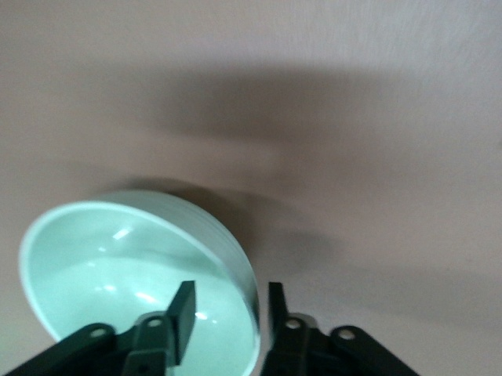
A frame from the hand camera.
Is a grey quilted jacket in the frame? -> no
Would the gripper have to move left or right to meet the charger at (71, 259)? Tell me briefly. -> I don't see any charger in this image.
Where in the image can you see the green bowl? -> (102, 266)
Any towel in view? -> no
